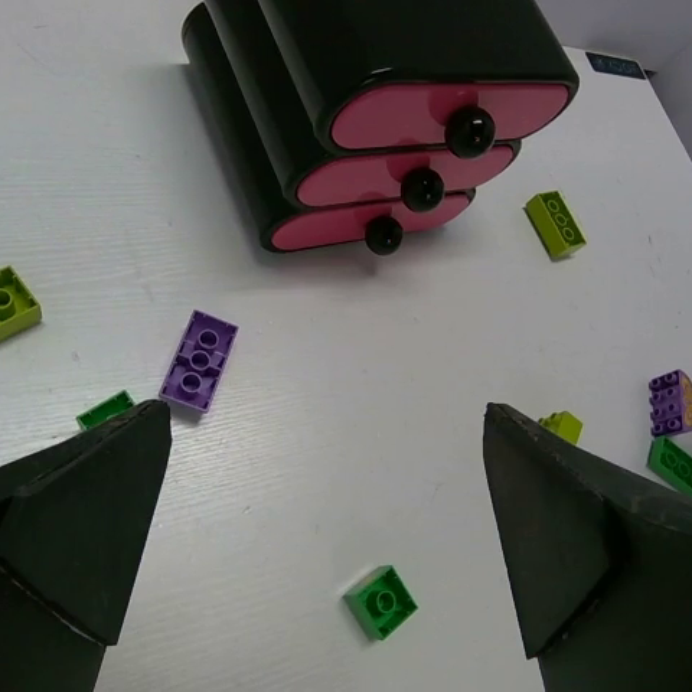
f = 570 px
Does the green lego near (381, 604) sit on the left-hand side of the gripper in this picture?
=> no
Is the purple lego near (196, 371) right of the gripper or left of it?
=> left
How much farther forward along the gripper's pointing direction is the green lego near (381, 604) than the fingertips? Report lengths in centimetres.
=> approx. 2.2 centimeters
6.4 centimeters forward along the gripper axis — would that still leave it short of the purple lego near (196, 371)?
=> yes
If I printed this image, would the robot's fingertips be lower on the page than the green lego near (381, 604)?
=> no
